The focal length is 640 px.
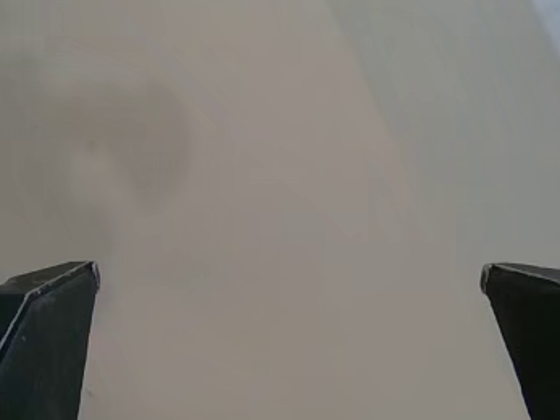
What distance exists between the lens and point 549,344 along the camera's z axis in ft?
0.282

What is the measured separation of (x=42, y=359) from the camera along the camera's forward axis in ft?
0.250

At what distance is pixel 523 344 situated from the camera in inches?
3.66

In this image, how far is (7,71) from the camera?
0.196m

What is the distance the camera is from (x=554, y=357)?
8.5cm

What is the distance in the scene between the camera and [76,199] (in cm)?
19.7

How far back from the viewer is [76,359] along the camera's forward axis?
0.093 metres

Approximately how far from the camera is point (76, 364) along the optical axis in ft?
0.303
